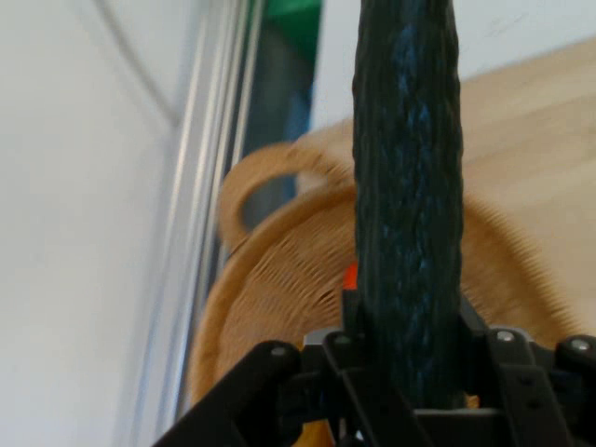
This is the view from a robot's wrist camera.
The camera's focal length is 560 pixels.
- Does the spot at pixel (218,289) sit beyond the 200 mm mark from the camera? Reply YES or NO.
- YES.
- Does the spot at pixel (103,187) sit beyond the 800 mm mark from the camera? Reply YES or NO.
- NO.
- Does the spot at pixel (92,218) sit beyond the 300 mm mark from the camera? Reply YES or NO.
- YES.
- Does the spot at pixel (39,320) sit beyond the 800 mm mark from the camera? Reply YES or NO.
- NO.
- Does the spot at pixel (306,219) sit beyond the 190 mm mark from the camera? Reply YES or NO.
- YES.
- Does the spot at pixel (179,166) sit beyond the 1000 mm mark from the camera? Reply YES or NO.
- NO.
